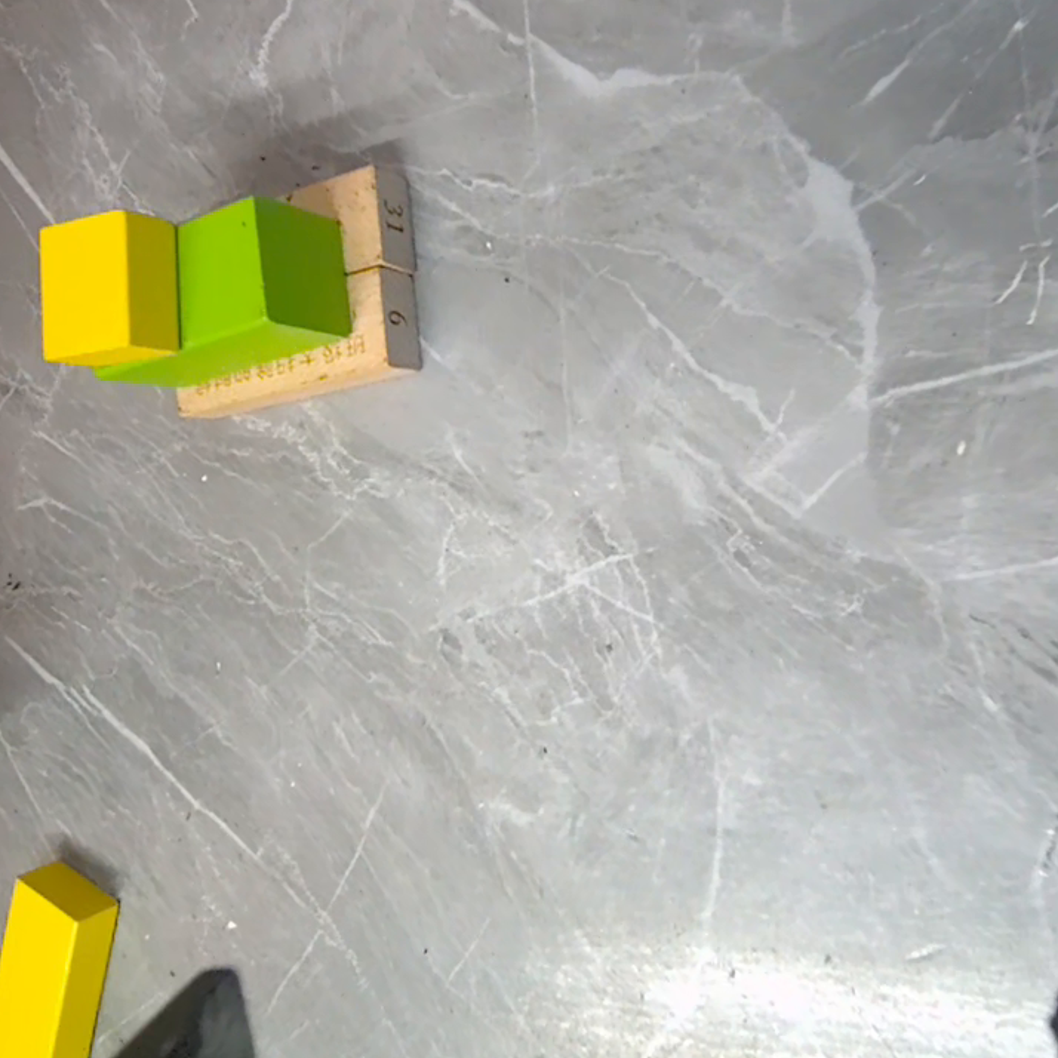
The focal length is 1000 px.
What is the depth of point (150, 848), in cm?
30.5
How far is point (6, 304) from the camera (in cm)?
33.8
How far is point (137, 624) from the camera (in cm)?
30.9
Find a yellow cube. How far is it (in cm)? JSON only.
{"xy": [100, 260], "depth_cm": 23.2}
